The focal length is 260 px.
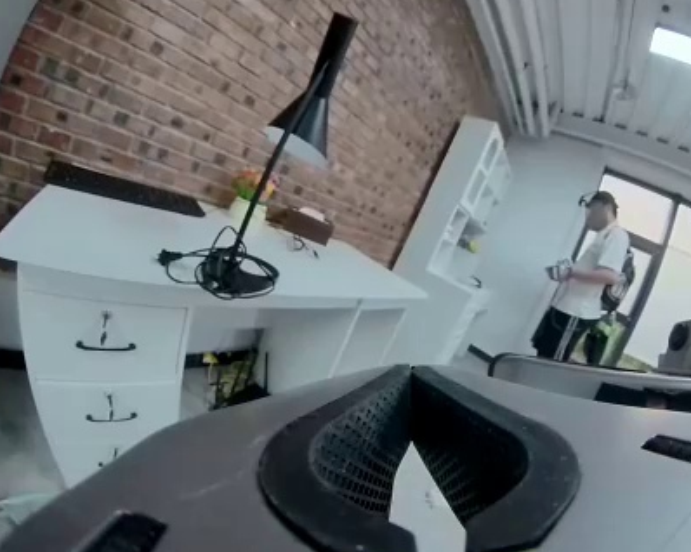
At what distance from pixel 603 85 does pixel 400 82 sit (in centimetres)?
195.9

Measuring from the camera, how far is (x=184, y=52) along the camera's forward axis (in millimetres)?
600

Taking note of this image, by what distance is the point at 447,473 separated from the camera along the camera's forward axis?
0.086 meters

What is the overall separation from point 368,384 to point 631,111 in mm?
3062

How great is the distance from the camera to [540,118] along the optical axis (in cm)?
171.0

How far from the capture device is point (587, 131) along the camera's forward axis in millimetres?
1670

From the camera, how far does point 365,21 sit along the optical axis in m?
0.841

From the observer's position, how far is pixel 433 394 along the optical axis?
0.308 feet

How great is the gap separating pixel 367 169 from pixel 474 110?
3.930 feet

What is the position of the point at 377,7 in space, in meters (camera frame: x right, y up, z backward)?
(0.081, 1.195, -0.821)

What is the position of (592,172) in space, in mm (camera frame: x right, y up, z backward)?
(2404, 970, -1738)

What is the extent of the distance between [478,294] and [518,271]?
1.028 metres

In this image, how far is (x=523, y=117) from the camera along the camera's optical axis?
6.207ft

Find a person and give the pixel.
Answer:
(592, 273)

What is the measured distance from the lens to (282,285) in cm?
59.1

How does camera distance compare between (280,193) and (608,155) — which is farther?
(608,155)

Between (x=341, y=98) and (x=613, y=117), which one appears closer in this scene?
(x=341, y=98)

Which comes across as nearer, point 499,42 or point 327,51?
point 327,51

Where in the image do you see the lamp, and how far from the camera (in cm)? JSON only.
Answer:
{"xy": [302, 124], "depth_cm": 41.8}
